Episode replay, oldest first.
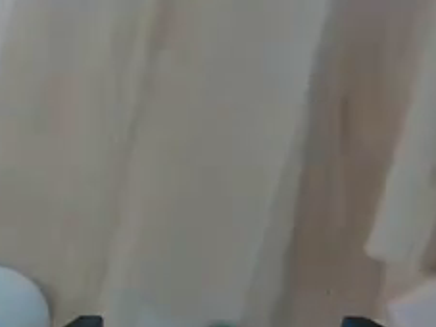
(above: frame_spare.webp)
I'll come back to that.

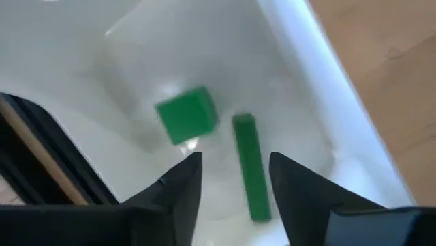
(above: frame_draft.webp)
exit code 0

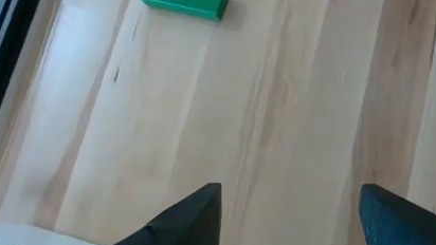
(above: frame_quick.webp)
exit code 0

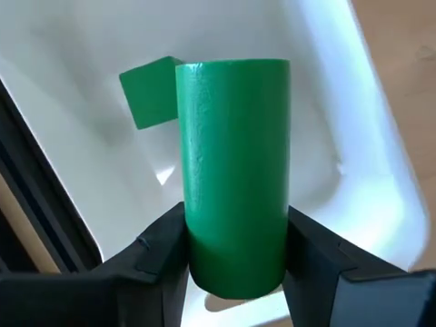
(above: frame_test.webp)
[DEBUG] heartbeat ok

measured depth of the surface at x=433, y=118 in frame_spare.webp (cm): 27.5
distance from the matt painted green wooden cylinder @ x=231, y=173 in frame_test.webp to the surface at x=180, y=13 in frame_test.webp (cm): 13.2
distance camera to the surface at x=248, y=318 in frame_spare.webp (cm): 27.4
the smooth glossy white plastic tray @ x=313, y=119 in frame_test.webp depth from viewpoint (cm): 17.8
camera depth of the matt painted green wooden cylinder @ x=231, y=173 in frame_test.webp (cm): 7.4
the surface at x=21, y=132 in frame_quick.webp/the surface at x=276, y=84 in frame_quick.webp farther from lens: surface at x=21, y=132 in frame_quick.webp
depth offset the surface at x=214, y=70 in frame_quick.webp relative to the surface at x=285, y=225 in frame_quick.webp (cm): 4.7
